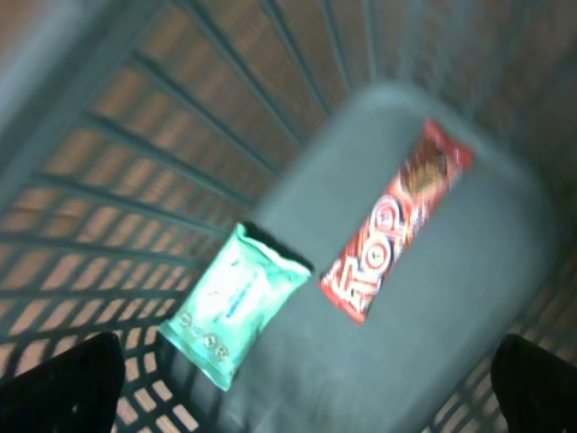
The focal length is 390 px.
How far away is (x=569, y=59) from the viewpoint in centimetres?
21.2

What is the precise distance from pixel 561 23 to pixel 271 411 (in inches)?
14.07

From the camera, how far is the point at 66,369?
0.079 metres

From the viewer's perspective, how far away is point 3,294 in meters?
0.224

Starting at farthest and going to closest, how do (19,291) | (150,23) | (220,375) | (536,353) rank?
(220,375)
(19,291)
(150,23)
(536,353)

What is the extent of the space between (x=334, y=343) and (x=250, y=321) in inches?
3.04

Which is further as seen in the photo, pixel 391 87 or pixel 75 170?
pixel 391 87

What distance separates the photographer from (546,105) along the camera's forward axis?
0.253m

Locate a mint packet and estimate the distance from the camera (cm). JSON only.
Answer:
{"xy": [235, 307], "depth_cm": 35.0}

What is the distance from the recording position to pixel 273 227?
0.375m

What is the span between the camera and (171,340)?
373 millimetres

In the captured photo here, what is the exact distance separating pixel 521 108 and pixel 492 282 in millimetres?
139

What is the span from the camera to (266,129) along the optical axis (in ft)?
0.998

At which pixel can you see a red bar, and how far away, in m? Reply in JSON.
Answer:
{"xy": [398, 223], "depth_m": 0.341}

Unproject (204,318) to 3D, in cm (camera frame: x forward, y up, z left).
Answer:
(35.9, -9.3, 7.6)

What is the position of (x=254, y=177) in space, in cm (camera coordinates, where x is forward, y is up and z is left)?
(33.5, 3.3, 2.9)

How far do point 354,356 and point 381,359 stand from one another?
0.94 inches

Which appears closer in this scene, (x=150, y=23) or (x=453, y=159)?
(x=150, y=23)

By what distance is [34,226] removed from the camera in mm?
211
